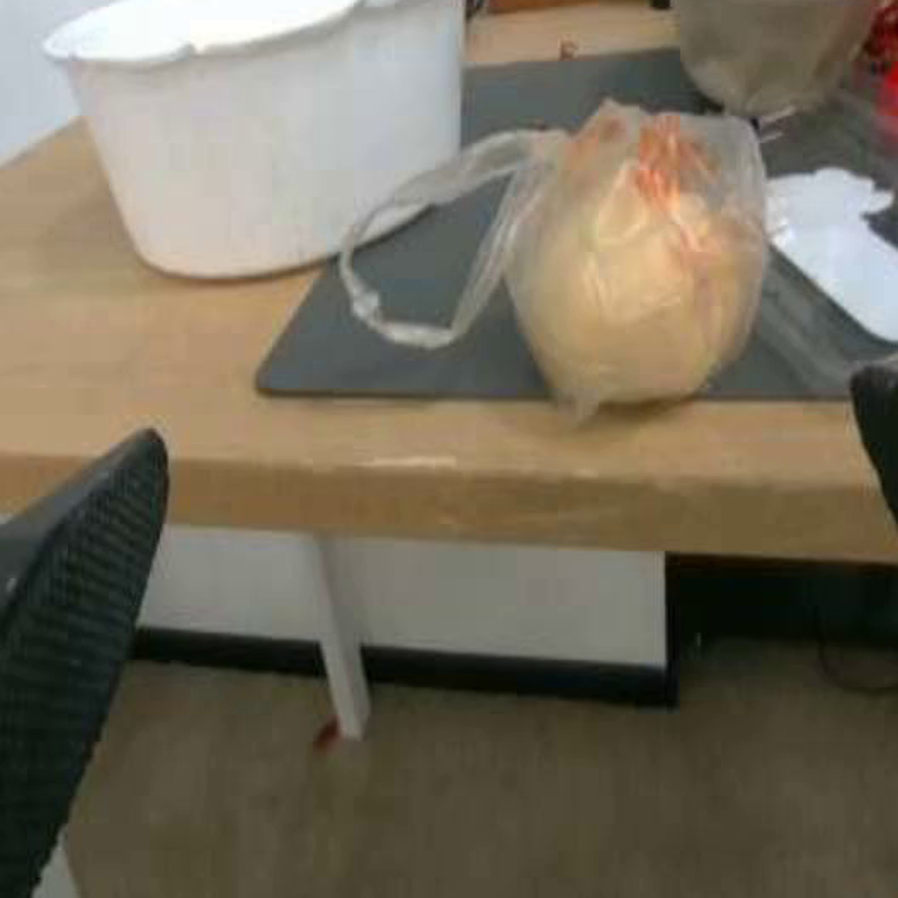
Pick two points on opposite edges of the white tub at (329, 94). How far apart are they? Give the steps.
Actual size ≈ 18.8 cm
Opposite edges: (100, 167), (463, 52)
Apparent size = √((463 - 100)² + (167 - 52)²) = 381 px
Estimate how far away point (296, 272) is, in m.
0.408
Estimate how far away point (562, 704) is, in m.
1.097
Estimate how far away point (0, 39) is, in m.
1.037
